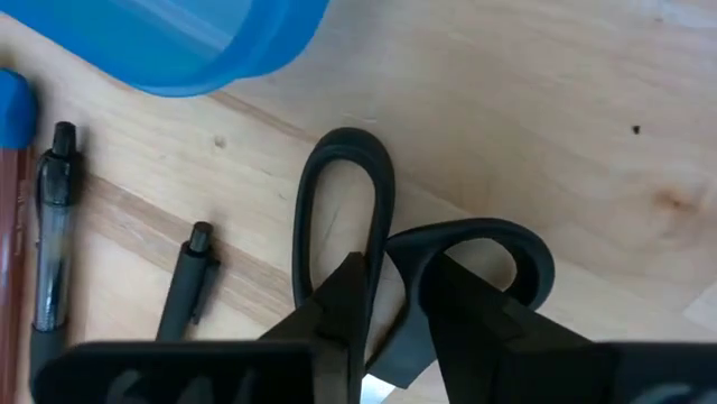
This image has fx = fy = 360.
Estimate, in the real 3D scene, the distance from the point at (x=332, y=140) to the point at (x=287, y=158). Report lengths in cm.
Around 1.5 cm
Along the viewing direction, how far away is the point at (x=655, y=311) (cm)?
Around 9.2 cm
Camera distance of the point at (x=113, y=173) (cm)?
Around 11.2 cm
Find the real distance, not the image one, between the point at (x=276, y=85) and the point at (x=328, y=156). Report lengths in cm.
Around 2.3 cm
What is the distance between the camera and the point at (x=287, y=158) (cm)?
Around 9.9 cm
